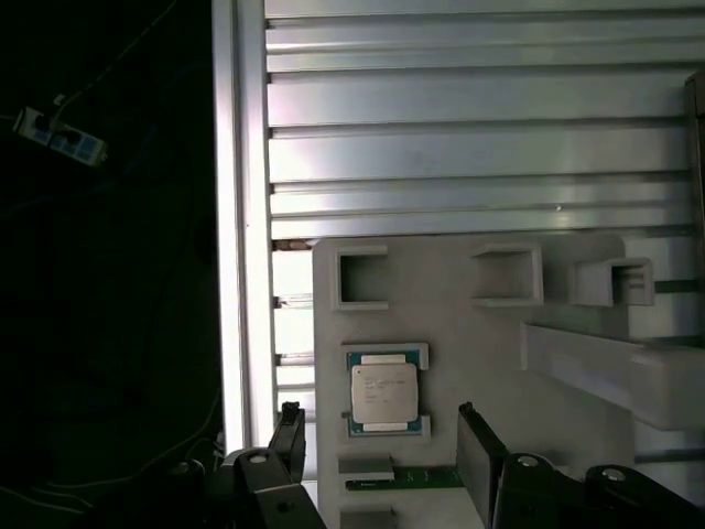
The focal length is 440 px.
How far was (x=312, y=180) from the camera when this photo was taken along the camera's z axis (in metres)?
0.307

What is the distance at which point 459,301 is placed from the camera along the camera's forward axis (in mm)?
299

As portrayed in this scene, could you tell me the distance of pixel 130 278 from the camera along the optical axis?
111.5cm

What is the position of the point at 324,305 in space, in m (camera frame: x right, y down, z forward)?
(-0.018, 0.023, 0.301)

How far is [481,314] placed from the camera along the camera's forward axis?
0.981 feet

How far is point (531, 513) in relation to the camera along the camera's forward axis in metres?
0.087

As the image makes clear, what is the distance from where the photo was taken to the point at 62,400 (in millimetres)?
1107

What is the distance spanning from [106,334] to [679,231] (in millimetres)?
1191

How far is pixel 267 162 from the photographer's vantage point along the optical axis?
12.14 inches

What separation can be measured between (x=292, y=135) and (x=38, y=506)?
1.304 metres

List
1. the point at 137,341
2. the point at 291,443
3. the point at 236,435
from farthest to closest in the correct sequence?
the point at 137,341
the point at 236,435
the point at 291,443

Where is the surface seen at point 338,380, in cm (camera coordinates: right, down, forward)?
(-0.8, 7.3, 29.6)

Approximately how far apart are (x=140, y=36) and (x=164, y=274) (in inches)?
24.75

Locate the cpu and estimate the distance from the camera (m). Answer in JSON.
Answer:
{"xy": [384, 392], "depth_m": 0.281}

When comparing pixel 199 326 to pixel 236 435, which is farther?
pixel 199 326

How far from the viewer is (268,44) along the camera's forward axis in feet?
1.020

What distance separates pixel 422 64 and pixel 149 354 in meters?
1.045

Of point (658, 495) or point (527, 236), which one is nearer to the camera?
point (658, 495)
